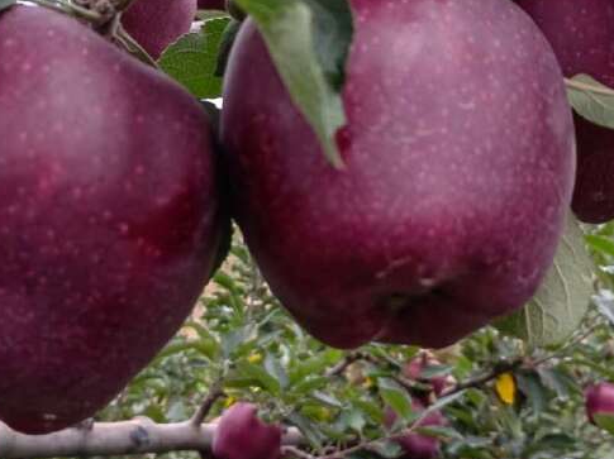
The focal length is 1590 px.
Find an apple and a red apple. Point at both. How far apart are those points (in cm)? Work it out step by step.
Apple: at (34, 218), depth ≈ 33.4 cm
Red apple: at (408, 165), depth ≈ 33.7 cm
Offset across the image ≈ 8.0 cm
Depth offset = 33.7 − 33.4 = 0.3 cm
Straight-line distance = √(offset across the image² + depth offset²) = √(8.0² + 0.3²) = 8.0 cm
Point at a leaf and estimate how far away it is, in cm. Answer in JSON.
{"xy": [296, 20], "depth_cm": 29.4}
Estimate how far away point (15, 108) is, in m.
0.337
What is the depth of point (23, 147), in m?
0.335
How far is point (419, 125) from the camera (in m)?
0.340
